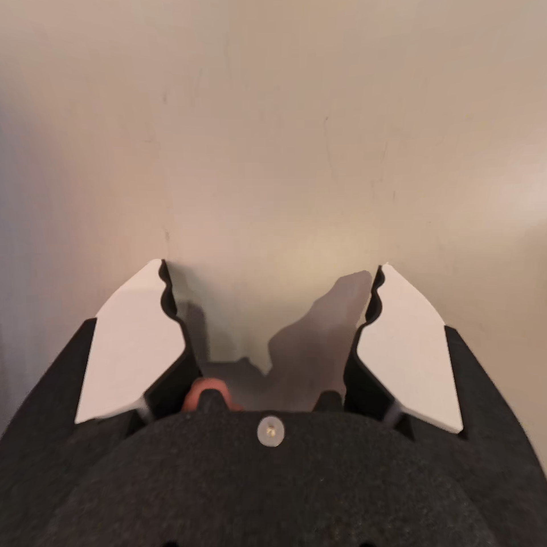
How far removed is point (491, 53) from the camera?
16.7cm

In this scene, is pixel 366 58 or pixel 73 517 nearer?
pixel 73 517

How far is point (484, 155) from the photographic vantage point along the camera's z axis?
6.31 inches

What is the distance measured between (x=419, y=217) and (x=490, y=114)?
0.10m

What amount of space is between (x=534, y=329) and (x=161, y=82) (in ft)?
0.96

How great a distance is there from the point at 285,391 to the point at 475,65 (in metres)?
0.26

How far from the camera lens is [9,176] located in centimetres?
13.4

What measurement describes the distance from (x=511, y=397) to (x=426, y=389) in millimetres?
148

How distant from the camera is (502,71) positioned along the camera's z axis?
0.17 meters

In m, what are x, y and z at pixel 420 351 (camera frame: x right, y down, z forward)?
(0.047, 0.025, 0.073)

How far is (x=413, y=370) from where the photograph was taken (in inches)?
2.63

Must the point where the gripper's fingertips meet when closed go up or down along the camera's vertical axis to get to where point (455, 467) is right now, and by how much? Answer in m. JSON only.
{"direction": "down", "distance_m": 0.050}

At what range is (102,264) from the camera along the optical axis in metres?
0.14

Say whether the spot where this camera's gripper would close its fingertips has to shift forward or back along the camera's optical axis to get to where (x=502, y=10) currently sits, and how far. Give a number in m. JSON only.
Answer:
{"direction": "forward", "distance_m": 0.027}

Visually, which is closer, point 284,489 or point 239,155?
point 284,489

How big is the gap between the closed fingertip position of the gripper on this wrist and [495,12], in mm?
249

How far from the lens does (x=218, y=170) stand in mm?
145

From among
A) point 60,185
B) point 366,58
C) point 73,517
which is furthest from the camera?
point 366,58

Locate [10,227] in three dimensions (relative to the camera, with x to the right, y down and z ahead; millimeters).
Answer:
(-151, -27, 132)

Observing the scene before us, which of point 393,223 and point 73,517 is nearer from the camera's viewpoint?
point 73,517

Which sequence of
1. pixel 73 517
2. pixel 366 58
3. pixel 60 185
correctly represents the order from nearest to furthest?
pixel 73 517
pixel 60 185
pixel 366 58

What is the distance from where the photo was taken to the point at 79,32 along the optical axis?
14.4 centimetres

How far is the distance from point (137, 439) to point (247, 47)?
213mm

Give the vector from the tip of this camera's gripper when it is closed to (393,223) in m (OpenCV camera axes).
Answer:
(0.080, -0.023, 0.008)

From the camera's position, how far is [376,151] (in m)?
0.15

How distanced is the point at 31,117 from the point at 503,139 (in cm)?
30.9

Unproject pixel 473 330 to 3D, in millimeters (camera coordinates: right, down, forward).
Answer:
(130, 37, 149)
